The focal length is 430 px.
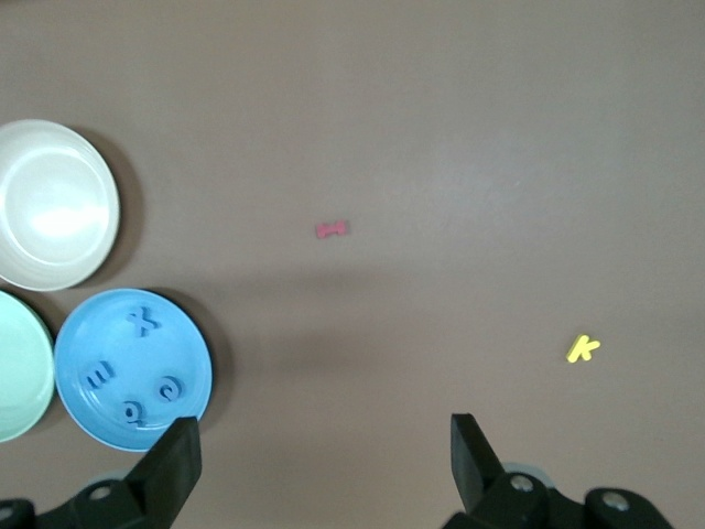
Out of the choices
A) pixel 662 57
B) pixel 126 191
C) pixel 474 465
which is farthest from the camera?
pixel 126 191

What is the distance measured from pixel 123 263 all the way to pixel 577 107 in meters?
0.55

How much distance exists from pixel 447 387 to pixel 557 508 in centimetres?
40.0

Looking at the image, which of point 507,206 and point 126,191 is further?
point 126,191

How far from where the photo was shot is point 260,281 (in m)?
0.50

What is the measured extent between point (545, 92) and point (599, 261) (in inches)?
7.53

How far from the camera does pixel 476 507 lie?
0.308 ft

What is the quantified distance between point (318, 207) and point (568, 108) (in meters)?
0.29

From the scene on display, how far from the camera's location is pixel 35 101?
510 millimetres

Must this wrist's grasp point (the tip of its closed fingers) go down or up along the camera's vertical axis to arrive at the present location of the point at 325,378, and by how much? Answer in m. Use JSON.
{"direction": "down", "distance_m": 0.072}

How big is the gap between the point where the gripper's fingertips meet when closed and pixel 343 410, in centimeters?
35.6

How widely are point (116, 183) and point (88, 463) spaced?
359 mm

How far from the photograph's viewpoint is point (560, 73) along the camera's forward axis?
0.45 meters

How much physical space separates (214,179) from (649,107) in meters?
0.48

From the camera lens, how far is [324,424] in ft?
1.66

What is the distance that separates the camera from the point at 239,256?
19.70 inches

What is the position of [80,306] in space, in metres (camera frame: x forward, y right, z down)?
(0.498, -0.323, 0.048)

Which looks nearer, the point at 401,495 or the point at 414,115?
the point at 414,115

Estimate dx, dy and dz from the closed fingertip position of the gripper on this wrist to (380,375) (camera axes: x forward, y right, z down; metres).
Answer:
(0.331, 0.040, 0.067)

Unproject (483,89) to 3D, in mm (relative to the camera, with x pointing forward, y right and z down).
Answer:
(457, 138, -190)

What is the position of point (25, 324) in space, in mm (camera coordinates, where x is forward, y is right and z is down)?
(531, -414, 73)

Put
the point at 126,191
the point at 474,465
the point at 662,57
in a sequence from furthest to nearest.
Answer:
the point at 126,191 → the point at 662,57 → the point at 474,465

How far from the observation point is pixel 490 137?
18.11 inches

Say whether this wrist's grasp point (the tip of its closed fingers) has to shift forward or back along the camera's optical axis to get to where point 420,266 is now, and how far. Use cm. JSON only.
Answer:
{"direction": "forward", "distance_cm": 31.6}

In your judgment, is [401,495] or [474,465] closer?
[474,465]

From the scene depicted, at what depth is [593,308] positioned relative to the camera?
1.521ft

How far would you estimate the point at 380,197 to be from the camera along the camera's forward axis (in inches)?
18.81
